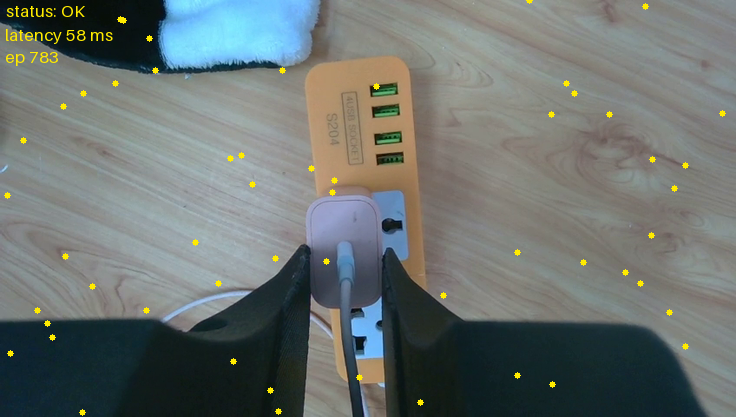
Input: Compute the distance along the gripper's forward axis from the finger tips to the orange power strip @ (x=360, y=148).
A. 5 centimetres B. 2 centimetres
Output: A.
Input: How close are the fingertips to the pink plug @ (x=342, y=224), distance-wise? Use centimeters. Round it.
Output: 2 centimetres.
